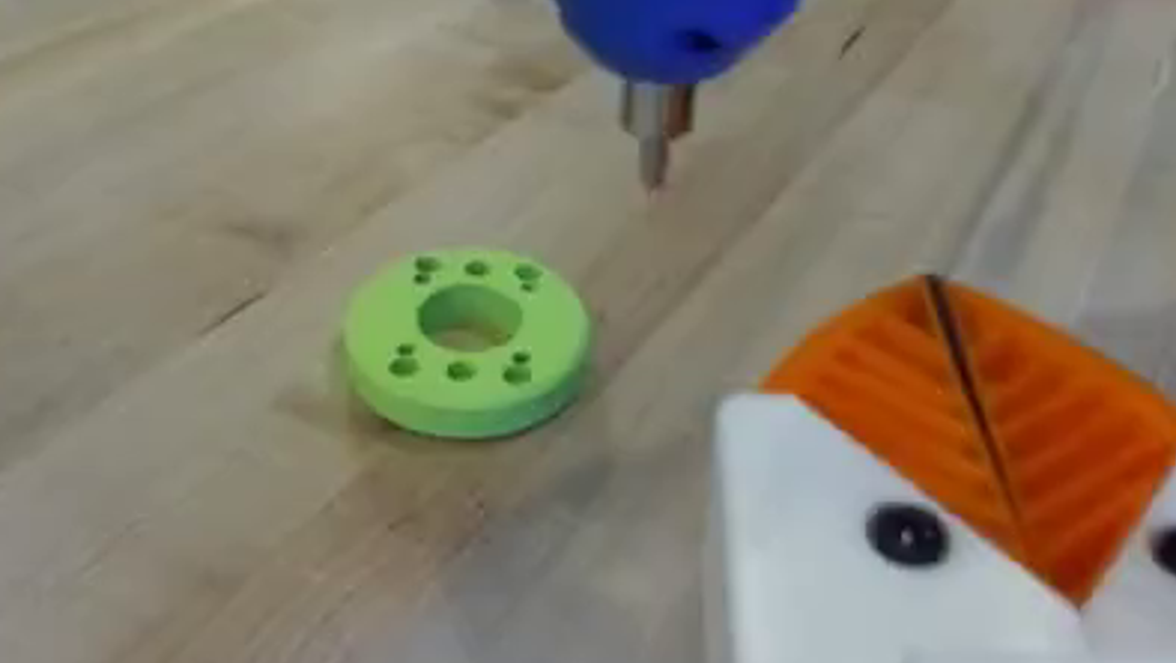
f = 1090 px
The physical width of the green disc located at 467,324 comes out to 8.6 centimetres.
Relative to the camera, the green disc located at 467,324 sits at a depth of 41.7 centimetres.
